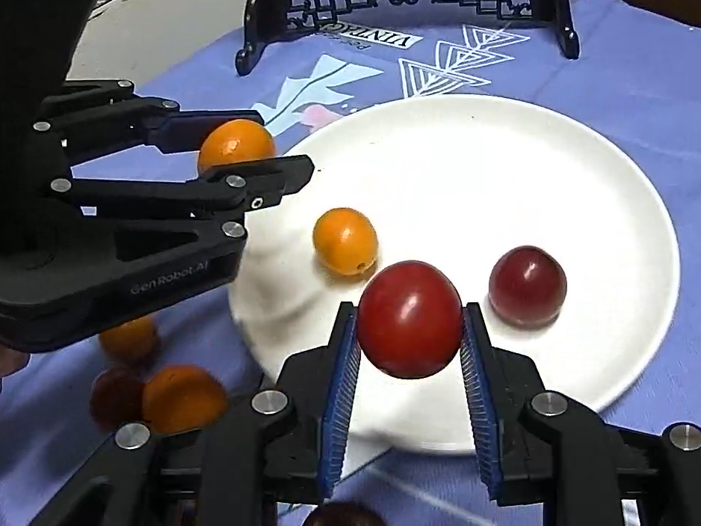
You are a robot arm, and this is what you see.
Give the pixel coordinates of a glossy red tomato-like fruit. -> 409,317
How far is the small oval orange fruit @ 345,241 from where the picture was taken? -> It's about 24.1 centimeters away.
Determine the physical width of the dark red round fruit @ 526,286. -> Somewhere near 3.9 centimeters.
